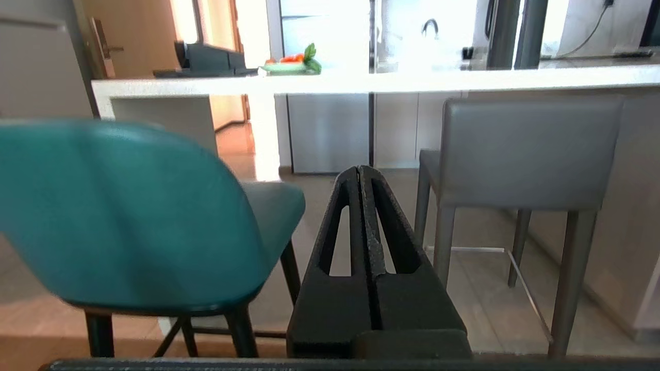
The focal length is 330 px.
Let me know whether the spot at pixel (28, 248) is farther from the camera than 0.19 m. Yes or no?
Yes.
Compute the depth of the spot at pixel (20, 110) in camera coordinates.
~1.63 m.
Which is further off, the teal stool at (129, 217) or the spot at pixel (83, 48)?
The spot at pixel (83, 48).
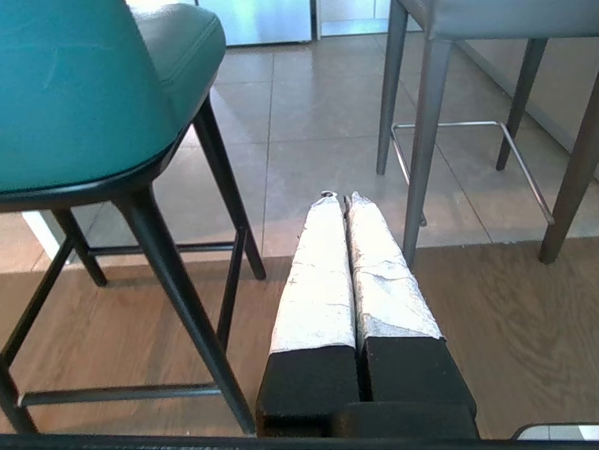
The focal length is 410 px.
Let me know whether the spot at pixel (276, 43) is farther from the camera than 3 m. Yes or no?
No.
Compute the depth of the teal stool at (30, 94) in camera coordinates.
~0.30 m.
Which is further off, the spot at pixel (87, 301) or the spot at pixel (569, 94)?
The spot at pixel (569, 94).
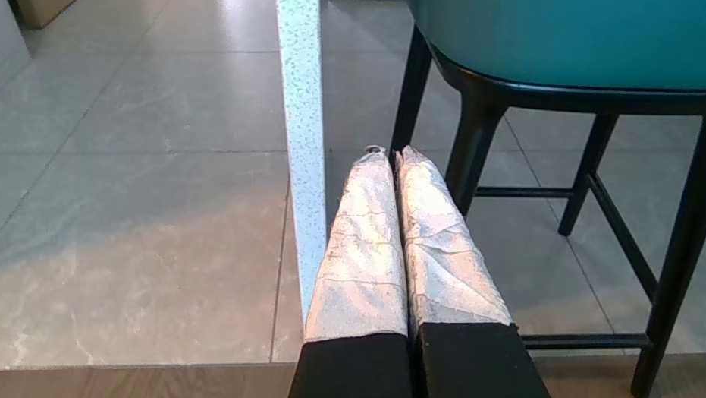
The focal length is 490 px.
Let me know whether the spot at pixel (150, 121) is farther from the camera than 0.69 m. Yes or no?
Yes.
Compute the depth of the spot at pixel (29, 7) in camera coordinates.
~1.77 m.
Which is further off, the spot at pixel (128, 372) or the spot at pixel (60, 202)?
The spot at pixel (60, 202).
